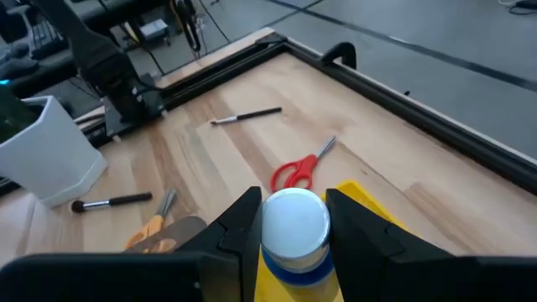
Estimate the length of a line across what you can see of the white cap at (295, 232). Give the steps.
Actual size ≈ 2.4 cm
Opposite edges: (294, 258), (297, 188)
Size in the image = √((297 - 294)² + (258 - 188)²) = 70 px
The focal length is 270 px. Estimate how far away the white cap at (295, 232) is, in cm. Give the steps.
Distance = focal length × actual size / size in the image = 270 × 2.4 / 70 = 9.3 cm
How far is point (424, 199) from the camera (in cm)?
31.1
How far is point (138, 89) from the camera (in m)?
0.56
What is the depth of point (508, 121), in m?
1.40
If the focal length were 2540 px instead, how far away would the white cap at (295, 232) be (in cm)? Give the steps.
Distance = focal length × actual size / size in the image = 2540 × 2.4 / 70 = 87.1 cm
